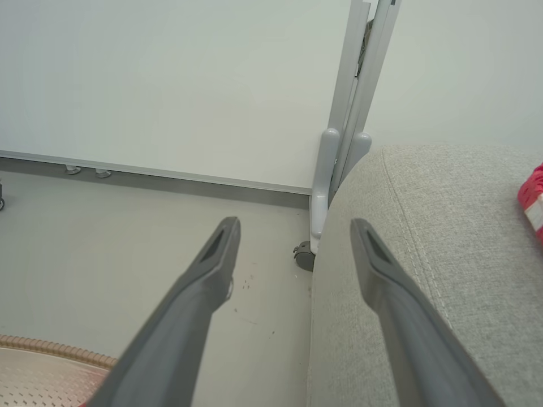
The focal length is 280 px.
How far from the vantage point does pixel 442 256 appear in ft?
0.573

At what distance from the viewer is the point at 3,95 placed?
0.623m

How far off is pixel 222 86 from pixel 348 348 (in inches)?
20.74

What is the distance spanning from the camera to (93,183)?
30.06 inches

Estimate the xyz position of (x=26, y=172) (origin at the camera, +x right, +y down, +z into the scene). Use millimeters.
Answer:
(-685, -88, 779)

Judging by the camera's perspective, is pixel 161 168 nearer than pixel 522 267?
No

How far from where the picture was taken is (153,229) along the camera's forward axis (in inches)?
25.23

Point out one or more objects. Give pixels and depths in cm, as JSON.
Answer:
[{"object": "caster", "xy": [304, 255], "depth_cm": 56.1}, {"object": "grey upright post", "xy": [362, 87], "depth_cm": 53.5}]

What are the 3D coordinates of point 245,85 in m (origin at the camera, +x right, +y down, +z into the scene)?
(-0.052, -0.237, 0.559)

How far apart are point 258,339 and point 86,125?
0.605 m

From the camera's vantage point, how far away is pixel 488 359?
0.123 meters

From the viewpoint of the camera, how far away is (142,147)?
0.670 meters

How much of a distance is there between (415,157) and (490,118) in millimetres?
412

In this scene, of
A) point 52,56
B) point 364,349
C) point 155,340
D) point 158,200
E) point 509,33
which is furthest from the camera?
point 158,200

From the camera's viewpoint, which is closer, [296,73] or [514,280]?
[514,280]

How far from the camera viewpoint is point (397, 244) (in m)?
0.203

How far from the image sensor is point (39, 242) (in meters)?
0.589

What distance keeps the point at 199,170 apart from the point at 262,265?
285mm
